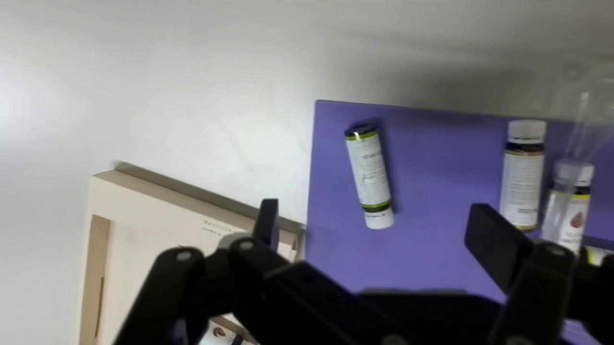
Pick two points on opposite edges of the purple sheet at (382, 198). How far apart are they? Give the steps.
Physical span: about 15.0 cm
Opposite edges: (308, 194), (497, 206)
Span in pixels = sqrt((497 - 308)^2 + (206 - 194)^2) = 189 px
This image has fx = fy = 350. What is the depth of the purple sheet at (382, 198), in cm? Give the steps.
Depth = focal length * physical span / span in pixels = 350 * 15.0 / 189 = 27.8 cm
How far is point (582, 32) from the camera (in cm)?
23.8
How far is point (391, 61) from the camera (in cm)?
26.3
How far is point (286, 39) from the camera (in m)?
0.27
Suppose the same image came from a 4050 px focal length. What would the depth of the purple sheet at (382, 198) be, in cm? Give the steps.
Depth = focal length * physical span / span in pixels = 4050 * 15.0 / 189 = 321.4 cm
